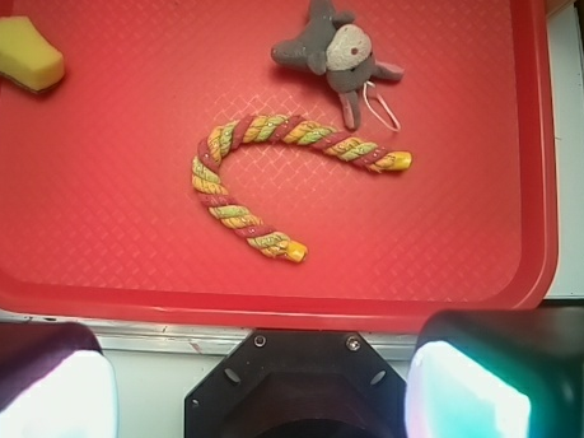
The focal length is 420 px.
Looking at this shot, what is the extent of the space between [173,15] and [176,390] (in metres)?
0.291

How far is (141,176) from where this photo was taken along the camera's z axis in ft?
1.021

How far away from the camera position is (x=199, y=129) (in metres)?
0.317

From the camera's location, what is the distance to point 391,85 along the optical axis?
1.089ft

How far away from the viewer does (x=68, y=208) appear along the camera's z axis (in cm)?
30.5

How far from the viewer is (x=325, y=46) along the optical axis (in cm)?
30.8

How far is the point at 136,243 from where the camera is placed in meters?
0.309

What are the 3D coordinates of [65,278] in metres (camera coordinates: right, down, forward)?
(-0.171, 0.046, 0.303)

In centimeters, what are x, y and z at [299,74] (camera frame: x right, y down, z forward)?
(0.7, -11.3, 32.6)

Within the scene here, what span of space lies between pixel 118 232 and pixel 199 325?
0.093m

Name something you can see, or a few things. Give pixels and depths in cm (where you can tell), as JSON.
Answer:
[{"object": "rope toy", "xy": [208, 177]}, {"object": "sponge", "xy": [17, 55], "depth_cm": 28.3}, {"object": "plush animal", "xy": [335, 52], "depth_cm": 30.6}]

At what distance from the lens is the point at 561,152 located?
0.346m

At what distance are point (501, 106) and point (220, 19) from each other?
234 millimetres

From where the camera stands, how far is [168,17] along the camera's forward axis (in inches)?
12.54

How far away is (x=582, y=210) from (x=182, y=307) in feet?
1.059
